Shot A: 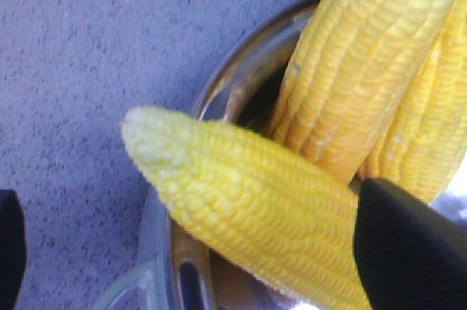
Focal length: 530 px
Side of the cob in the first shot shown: right.
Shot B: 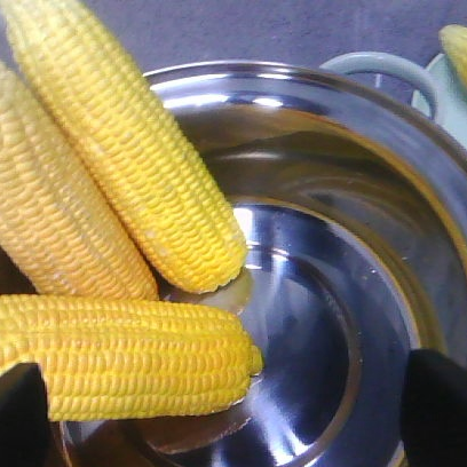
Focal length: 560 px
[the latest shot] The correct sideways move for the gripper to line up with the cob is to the left.
